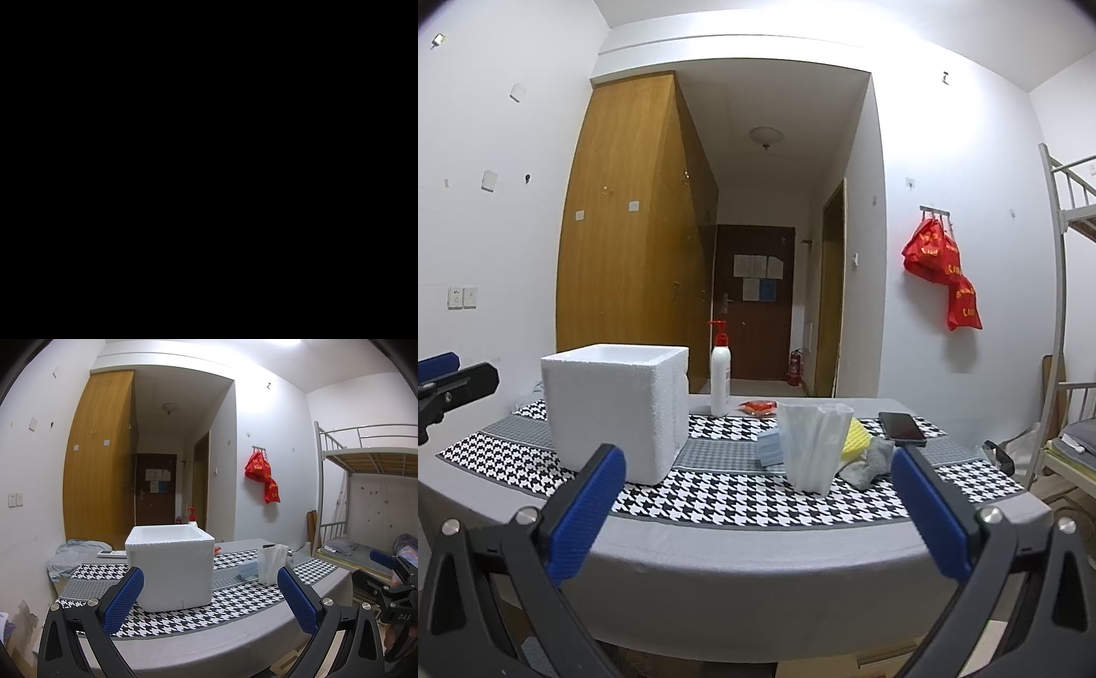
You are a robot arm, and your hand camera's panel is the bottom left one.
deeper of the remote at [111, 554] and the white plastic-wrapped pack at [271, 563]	the remote
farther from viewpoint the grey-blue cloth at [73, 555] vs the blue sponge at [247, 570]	the grey-blue cloth
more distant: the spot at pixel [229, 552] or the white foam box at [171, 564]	the spot at pixel [229, 552]
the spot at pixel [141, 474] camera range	3648 mm
